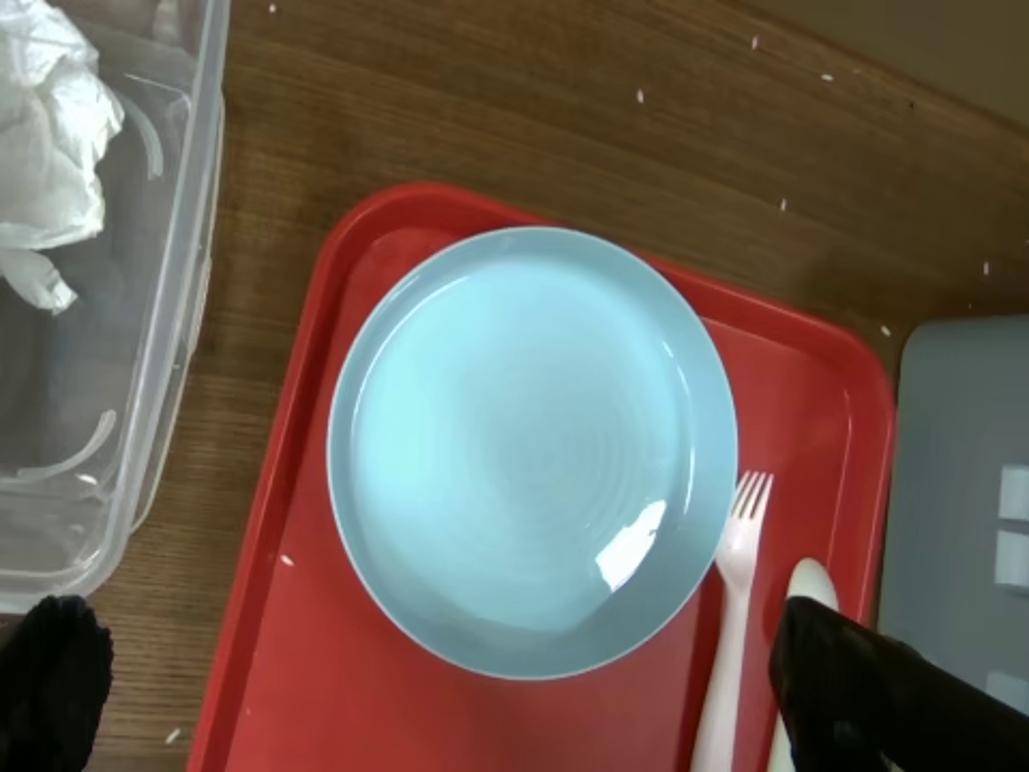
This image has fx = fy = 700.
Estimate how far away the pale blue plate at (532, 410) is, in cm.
28.9
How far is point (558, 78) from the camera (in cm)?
32.2
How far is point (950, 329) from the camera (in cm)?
36.2
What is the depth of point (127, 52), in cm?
26.3
